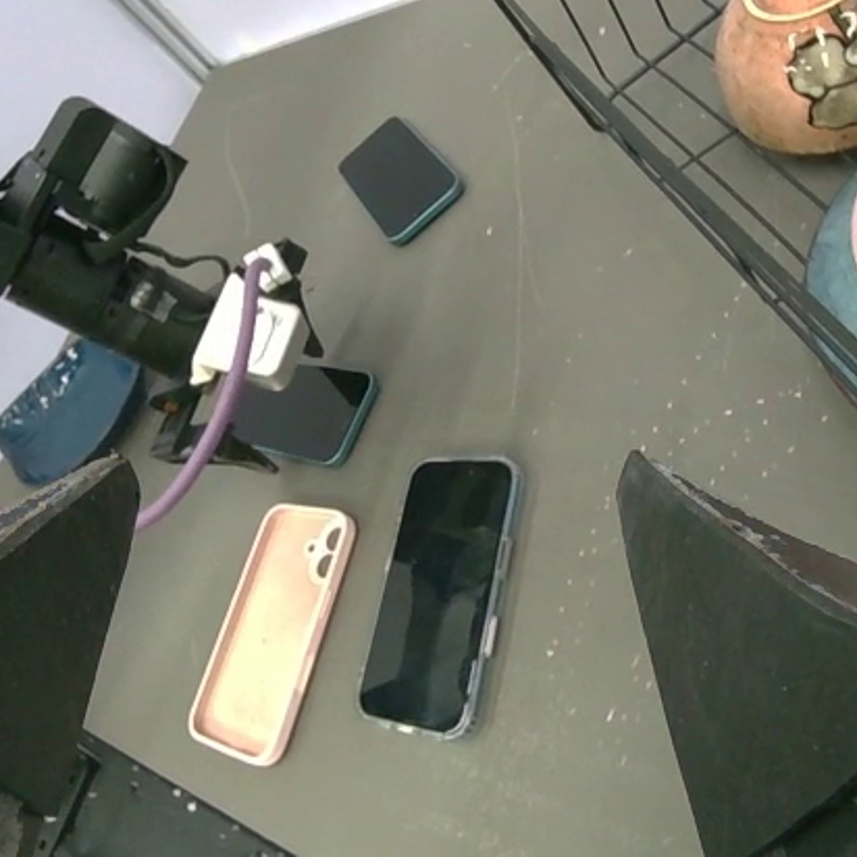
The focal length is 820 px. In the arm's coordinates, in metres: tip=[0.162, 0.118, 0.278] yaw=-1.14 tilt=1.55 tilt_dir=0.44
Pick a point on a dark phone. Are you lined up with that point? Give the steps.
Dark phone: pixel (306, 421)
Where the gripper would land, going straight down: (759, 762)
Gap right in the image ~ -0.239 m
Gap up in the image ~ 0.252 m
Image right, in the arm's axes = (cos(yaw), sin(yaw)) = (cos(-1.14), sin(-1.14)) = (0.418, -0.909)
Image up, in the arm's axes = (-sin(yaw), cos(yaw)) = (0.909, 0.418)
Move = gap right * image right + gap up * image up = -0.239 * (0.418, -0.909) + 0.252 * (0.909, 0.418) = (0.129, 0.323) m
Goal = tip + move = (0.162, 0.118) + (0.129, 0.323) = (0.291, 0.441) m
Length of the move = sqrt(0.129**2 + 0.323**2) = 0.348 m
Lined up (within 0.02 m)? 0.348 >= 0.02, so no
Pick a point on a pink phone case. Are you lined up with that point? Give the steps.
Pink phone case: pixel (256, 679)
Where the gripper would land, going straight down: (759, 762)
Gap right in the image ~ -0.275 m
Gap up in the image ~ 0.084 m
Image right, in the arm's axes = (cos(yaw), sin(yaw)) = (cos(-1.14), sin(-1.14)) = (0.418, -0.909)
Image up, in the arm's axes = (-sin(yaw), cos(yaw)) = (0.909, 0.418)
Move = gap right * image right + gap up * image up = -0.275 * (0.418, -0.909) + 0.084 * (0.909, 0.418) = (-0.039, 0.285) m
Goal = tip + move = (0.162, 0.118) + (-0.039, 0.285) = (0.123, 0.403) m
Length of the move = sqrt((-0.039)**2 + 0.285**2) = 0.288 m
Lined up (within 0.02 m)? 0.288 >= 0.02, so no
